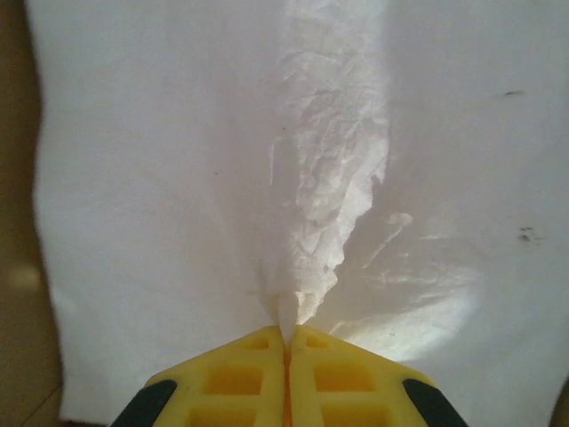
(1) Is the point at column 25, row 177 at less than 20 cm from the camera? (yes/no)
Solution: yes
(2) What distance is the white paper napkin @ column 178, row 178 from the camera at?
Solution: 11.5 cm
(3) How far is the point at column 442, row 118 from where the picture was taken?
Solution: 10.5 cm
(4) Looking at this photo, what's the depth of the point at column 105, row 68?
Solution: 10.9 cm
